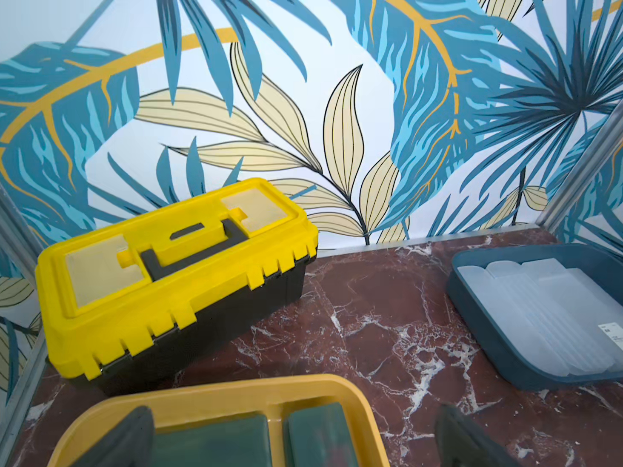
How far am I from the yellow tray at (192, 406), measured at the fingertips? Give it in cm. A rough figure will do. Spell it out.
Thirty-three centimetres.
